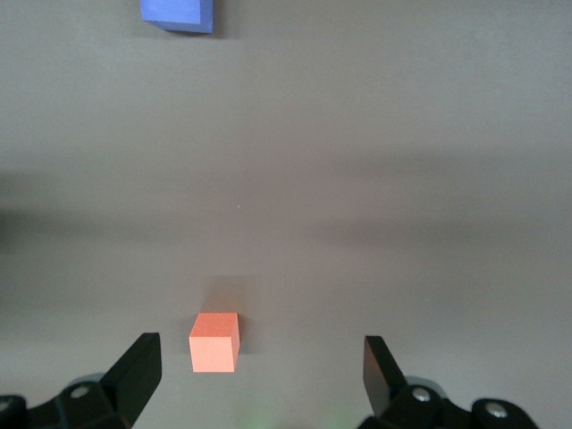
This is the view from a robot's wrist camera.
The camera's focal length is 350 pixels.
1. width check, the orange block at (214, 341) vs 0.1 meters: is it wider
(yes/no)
no
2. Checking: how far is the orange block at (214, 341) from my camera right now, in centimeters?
The orange block at (214, 341) sits about 48.5 centimeters away.
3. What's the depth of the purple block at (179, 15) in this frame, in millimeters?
346 millimeters.
